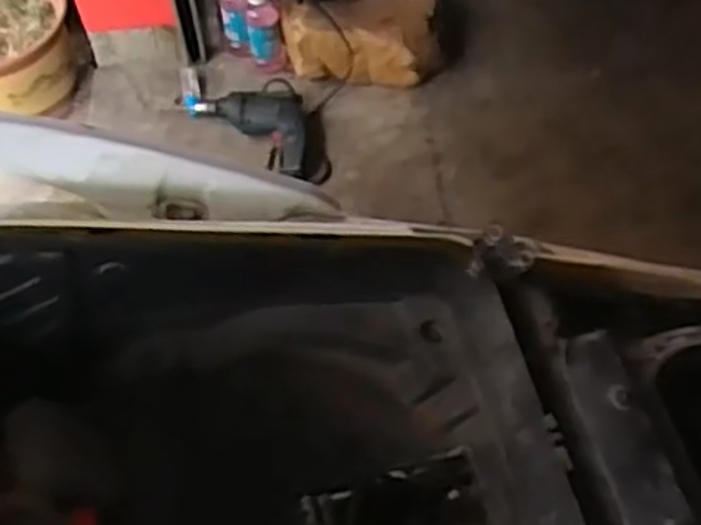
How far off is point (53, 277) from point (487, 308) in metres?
0.327

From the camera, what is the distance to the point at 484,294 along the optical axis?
0.710 meters

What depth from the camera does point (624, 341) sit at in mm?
766

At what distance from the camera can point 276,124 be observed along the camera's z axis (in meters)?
1.786

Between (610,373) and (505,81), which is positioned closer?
(610,373)

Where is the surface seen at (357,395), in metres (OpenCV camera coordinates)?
(0.006, 0.116, 0.789)

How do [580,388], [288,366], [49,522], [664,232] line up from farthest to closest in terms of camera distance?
[664,232] → [288,366] → [580,388] → [49,522]

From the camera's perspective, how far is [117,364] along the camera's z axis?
707 mm

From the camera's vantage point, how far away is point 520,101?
1.886 meters

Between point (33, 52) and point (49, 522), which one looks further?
point (33, 52)

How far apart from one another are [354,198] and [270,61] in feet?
1.406

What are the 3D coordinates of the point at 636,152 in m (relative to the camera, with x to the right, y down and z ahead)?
(0.576, -0.221, 1.809)

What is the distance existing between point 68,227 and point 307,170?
3.717 ft

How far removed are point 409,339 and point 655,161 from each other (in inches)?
46.49

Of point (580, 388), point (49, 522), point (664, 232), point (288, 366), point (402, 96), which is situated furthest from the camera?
point (402, 96)

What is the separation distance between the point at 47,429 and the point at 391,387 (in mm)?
291

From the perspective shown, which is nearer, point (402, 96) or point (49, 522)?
point (49, 522)

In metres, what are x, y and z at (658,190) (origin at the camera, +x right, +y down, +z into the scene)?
(0.600, -0.139, 1.748)

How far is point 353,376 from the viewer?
793 millimetres

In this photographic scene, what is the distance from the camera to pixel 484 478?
75.9cm

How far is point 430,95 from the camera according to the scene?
1901 mm

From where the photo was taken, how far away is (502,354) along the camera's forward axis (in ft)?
2.327

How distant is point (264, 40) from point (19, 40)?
1.680ft
